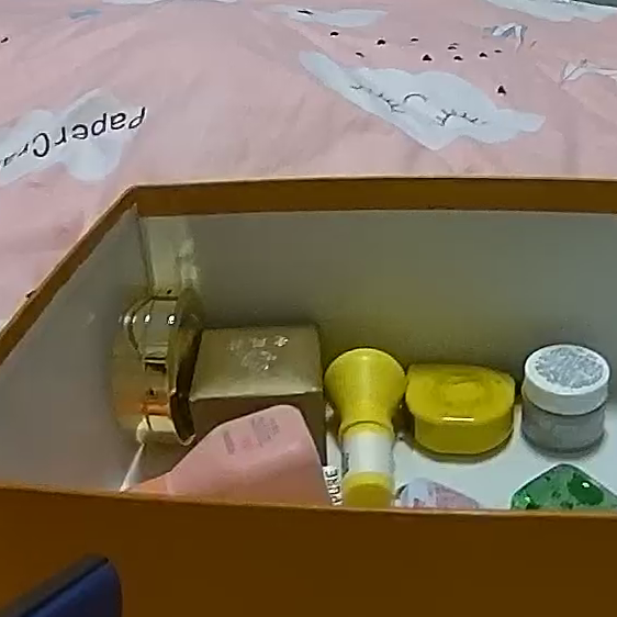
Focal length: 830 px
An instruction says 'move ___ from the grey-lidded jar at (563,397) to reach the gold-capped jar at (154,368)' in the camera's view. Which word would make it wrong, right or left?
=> Right
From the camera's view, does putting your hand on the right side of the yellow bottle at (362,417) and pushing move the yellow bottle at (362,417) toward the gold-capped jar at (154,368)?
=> Yes
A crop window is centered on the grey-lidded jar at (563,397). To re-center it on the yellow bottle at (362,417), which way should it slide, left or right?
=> Left
